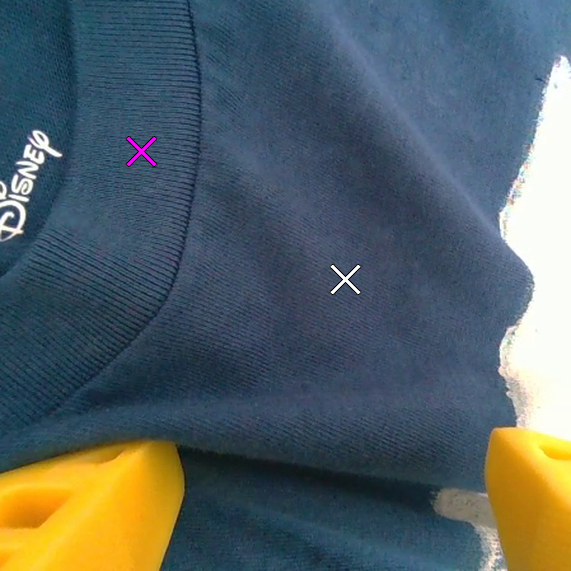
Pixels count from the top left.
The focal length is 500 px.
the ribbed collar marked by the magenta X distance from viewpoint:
9.0 cm
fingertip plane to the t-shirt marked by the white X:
2.7 cm
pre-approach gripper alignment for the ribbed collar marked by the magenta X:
left 3.4 cm, then up 5.2 cm
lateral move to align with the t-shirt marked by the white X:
right 0.4 cm
